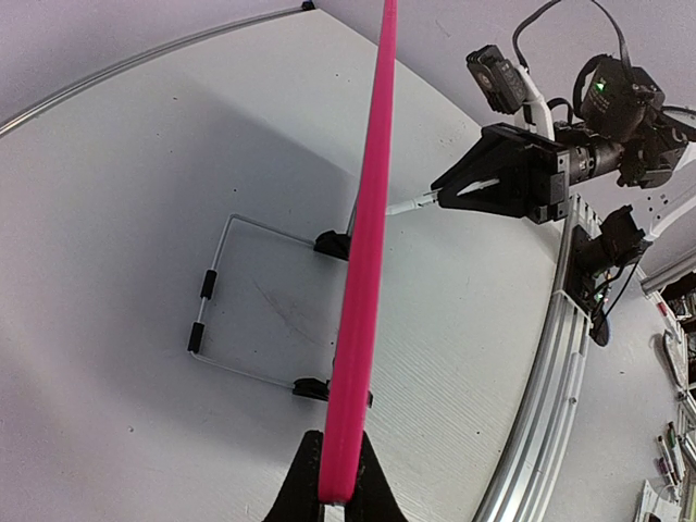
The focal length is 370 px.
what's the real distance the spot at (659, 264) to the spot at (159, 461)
approx. 100.6 cm
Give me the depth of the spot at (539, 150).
approx. 26.2 cm
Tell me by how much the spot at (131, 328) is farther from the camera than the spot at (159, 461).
approx. 4.4 cm
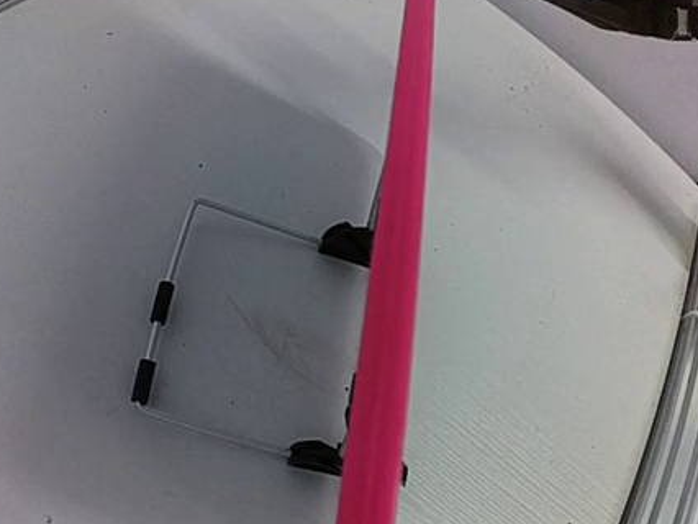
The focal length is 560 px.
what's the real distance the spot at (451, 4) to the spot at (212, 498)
approx. 63.2 cm
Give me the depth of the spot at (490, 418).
approx. 38.7 cm
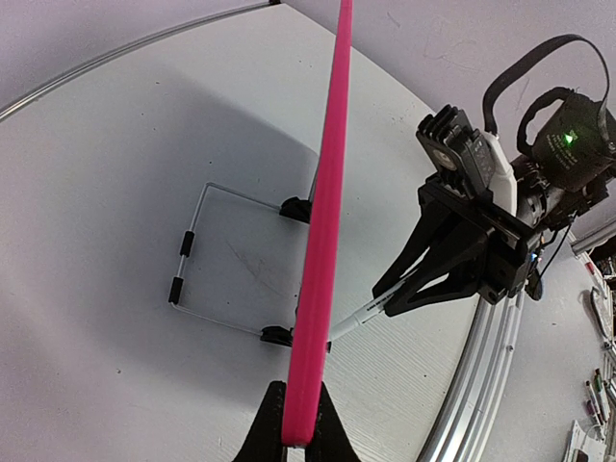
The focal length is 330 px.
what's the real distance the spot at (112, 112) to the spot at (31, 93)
approx. 15.3 cm
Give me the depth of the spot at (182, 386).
approx. 27.4 cm
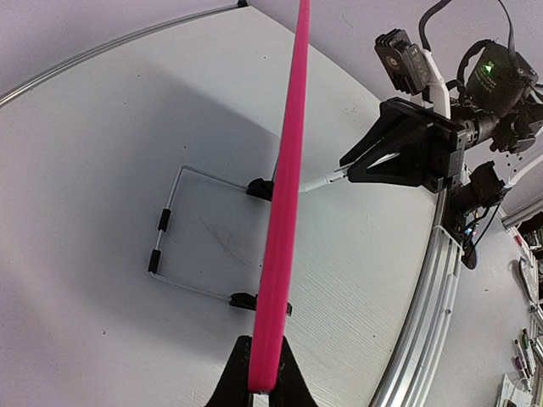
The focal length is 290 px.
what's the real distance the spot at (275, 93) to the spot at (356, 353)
approx. 47.1 cm
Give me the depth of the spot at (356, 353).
approx. 34.6 cm
